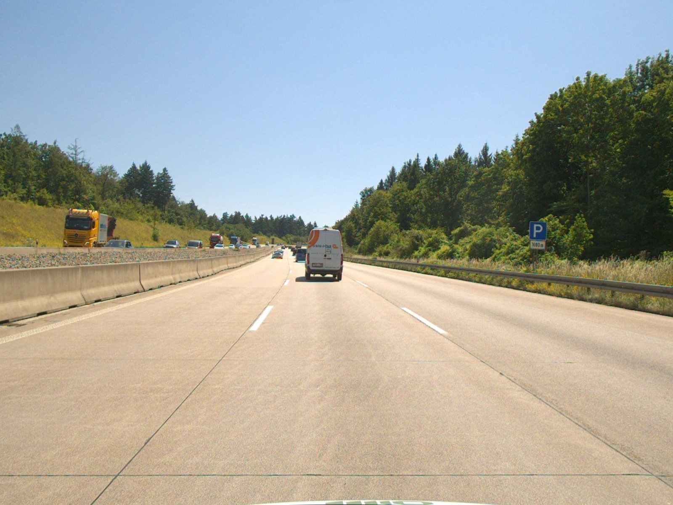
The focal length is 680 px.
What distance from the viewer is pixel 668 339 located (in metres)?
12.5

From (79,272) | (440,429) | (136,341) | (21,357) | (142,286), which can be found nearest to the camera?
(440,429)

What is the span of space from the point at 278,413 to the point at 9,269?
42.5 feet

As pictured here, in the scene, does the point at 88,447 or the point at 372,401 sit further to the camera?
the point at 372,401

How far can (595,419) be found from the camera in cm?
634

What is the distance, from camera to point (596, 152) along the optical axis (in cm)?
6433

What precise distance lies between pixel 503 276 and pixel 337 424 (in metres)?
30.2

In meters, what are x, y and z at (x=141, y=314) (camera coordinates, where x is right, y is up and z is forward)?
(-4.70, -1.41, 16.43)

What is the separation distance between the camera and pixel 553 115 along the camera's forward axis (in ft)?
212

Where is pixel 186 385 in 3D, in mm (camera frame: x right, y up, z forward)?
(-1731, -1471, 7896)

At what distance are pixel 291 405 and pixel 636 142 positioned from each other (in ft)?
206

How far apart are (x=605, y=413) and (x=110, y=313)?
41.3 ft

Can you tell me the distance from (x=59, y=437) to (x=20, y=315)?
395 inches

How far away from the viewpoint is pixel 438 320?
15.6m

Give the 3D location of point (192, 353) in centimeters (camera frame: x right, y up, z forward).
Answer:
(-217, -145, 1029)

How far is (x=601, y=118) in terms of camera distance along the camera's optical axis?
62.3 meters

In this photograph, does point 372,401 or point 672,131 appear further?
point 672,131

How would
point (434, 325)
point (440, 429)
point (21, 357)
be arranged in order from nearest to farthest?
point (440, 429)
point (21, 357)
point (434, 325)

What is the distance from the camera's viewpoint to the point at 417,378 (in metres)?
8.38

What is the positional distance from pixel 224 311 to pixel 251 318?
208 centimetres

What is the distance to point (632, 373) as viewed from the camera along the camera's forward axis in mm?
8864

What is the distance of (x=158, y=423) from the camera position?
6113 mm

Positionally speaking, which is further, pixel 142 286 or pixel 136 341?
pixel 142 286
